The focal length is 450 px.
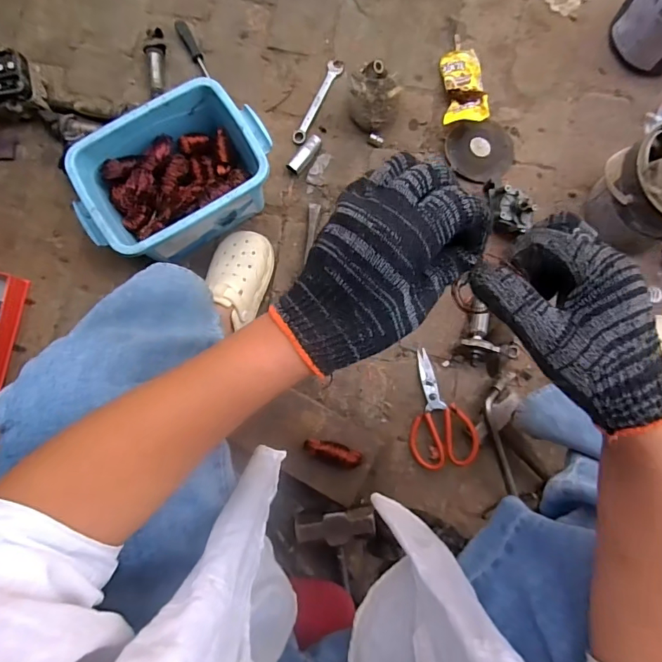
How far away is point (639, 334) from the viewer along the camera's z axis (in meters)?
0.240

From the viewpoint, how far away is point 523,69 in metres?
0.825

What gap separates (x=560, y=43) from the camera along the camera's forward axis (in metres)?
0.818

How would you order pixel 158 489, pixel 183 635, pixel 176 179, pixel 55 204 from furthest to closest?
pixel 55 204 > pixel 176 179 > pixel 158 489 > pixel 183 635

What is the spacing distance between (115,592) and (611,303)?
380 millimetres

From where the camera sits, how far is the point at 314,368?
0.258 metres

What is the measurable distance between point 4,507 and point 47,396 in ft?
0.252

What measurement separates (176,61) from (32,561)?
2.804 feet

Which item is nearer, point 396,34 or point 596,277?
point 596,277

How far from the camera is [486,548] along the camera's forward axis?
45.2 centimetres

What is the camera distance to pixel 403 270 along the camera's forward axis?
0.763ft

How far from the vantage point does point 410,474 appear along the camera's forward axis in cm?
78.1

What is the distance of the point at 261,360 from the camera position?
0.257 metres

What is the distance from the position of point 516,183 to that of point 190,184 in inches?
22.62

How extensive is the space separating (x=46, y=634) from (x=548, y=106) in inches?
38.75

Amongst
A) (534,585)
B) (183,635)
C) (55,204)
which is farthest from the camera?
(55,204)

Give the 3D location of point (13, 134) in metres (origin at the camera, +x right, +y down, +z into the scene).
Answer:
(-0.573, -0.355, 0.811)

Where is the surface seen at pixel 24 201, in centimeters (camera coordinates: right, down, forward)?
(-55.3, -23.4, 81.2)

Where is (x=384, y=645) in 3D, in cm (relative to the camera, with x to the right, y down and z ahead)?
(5.3, 31.2, 44.6)

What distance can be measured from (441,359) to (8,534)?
663 mm

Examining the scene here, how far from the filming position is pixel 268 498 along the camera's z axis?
0.443 metres

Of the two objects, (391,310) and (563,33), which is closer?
(391,310)

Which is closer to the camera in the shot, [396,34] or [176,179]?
[176,179]
